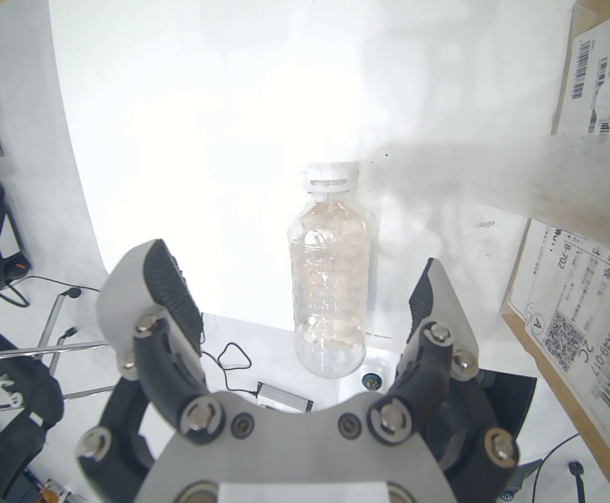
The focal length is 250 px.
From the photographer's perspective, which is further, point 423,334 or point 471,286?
point 471,286

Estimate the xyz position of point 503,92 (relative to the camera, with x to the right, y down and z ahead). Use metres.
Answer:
(0.137, -0.110, 0.164)

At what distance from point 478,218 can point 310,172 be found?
140 millimetres

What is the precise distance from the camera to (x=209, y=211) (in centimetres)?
25.8

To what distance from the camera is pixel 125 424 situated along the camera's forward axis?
0.069 metres

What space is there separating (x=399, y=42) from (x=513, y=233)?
0.169 meters

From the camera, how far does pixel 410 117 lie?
0.607 ft

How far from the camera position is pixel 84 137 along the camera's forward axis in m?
0.261

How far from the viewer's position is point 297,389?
1212mm

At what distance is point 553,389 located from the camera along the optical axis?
156 millimetres

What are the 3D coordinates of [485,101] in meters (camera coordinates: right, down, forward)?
(0.127, -0.105, 0.169)

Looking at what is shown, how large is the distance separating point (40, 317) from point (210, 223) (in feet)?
7.383

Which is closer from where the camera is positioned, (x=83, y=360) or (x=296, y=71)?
(x=296, y=71)

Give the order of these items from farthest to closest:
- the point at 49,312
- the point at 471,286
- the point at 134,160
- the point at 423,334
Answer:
the point at 49,312 → the point at 134,160 → the point at 471,286 → the point at 423,334

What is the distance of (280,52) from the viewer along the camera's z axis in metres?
0.188

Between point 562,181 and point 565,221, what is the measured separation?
34mm

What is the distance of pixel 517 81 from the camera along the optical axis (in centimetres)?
16.0

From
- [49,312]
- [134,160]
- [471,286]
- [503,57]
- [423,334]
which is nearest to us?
[423,334]

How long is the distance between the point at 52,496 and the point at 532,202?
5600 millimetres

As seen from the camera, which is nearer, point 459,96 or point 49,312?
point 459,96

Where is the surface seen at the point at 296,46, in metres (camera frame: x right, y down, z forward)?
(-0.007, -0.157, 0.184)

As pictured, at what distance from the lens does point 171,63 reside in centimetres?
21.0

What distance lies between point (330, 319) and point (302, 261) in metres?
0.059
